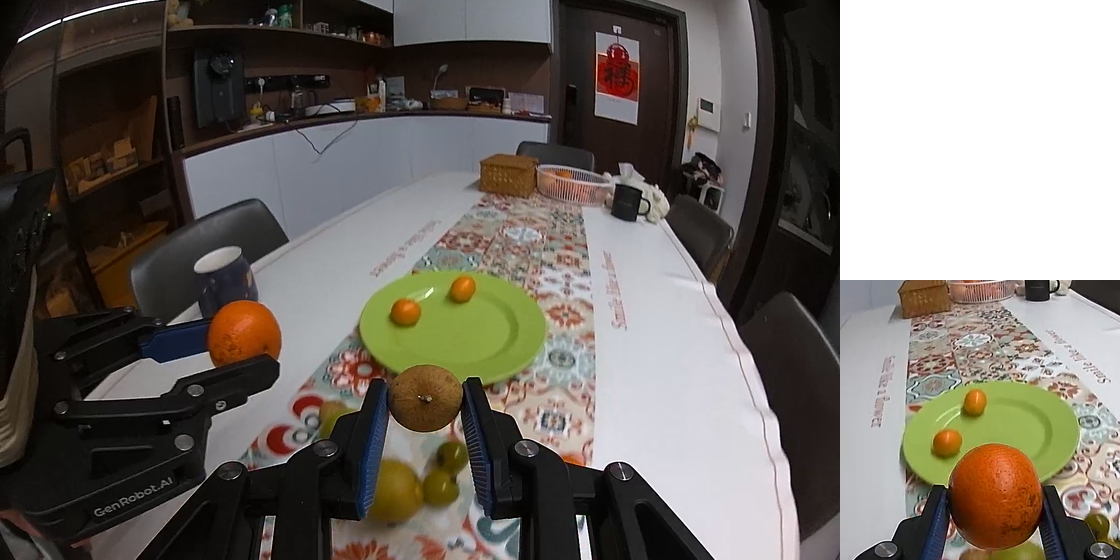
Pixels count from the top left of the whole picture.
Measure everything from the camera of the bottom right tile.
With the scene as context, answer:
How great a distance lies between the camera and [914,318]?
0.907m

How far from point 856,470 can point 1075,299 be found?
0.882 metres

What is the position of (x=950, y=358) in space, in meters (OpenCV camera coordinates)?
(-0.059, -0.126, 0.606)

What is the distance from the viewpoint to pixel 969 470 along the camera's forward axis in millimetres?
105

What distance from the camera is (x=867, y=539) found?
27.6cm

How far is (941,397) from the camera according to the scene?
1.451 ft

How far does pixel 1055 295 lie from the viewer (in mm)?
993

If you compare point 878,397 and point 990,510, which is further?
point 878,397

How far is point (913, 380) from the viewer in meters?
0.545

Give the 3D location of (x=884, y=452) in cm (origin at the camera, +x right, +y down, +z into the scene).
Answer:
(-12.8, 4.2, 38.7)

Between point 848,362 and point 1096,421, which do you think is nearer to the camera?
point 1096,421

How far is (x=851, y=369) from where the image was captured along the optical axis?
24.86 inches

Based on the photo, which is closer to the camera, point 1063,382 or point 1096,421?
point 1096,421

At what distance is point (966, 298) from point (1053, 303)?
290mm

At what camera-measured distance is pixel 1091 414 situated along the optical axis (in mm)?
405

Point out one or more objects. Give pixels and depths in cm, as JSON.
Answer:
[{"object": "white basket", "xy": [982, 285], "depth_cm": 91.3}, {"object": "black mug", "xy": [1038, 285], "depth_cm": 89.4}, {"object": "green plate", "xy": [1036, 427], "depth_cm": 38.4}, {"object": "wicker box", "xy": [923, 296], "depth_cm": 87.5}]

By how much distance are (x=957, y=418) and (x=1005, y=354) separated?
9.13 inches

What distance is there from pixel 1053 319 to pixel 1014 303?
20.2 cm
